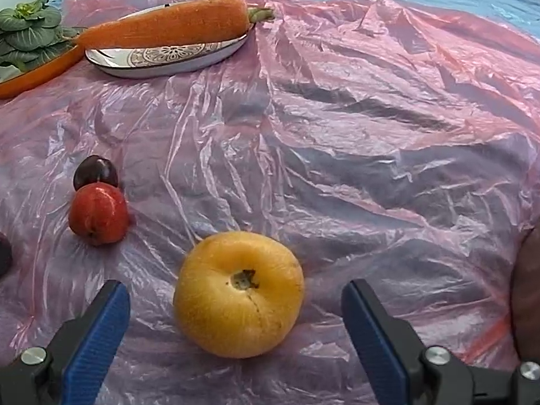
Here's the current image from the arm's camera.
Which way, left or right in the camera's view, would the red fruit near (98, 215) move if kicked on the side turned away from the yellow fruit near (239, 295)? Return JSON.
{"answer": "right"}

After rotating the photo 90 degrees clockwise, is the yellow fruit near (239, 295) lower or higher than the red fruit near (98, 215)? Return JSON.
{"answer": "lower"}

